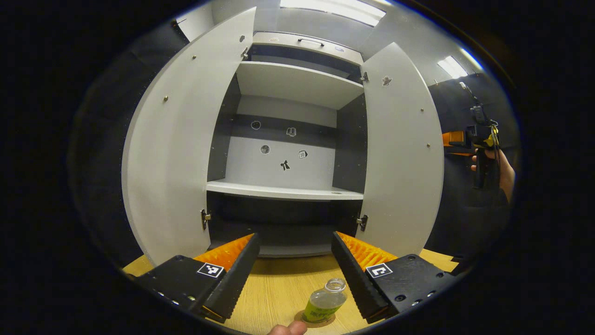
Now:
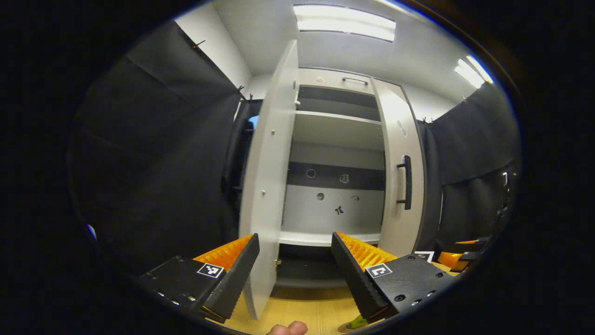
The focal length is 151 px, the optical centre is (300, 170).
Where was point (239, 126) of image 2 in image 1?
hidden
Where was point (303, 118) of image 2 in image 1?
[251, 68]
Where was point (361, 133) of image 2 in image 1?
[310, 84]
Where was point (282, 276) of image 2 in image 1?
[222, 234]
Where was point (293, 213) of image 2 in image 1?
[235, 164]
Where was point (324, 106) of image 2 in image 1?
[278, 63]
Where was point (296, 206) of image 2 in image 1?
[239, 159]
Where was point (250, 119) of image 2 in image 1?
hidden
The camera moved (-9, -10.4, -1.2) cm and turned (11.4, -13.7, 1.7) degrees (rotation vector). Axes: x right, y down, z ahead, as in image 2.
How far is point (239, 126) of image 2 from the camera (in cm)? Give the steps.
Same point in image 1: hidden, so can't triangulate
Depth by eye ≈ 89.6 cm
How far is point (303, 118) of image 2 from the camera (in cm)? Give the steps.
Same point in image 1: (251, 68)
Lens distortion: too large to triangulate
Depth by eye ≈ 49.1 cm
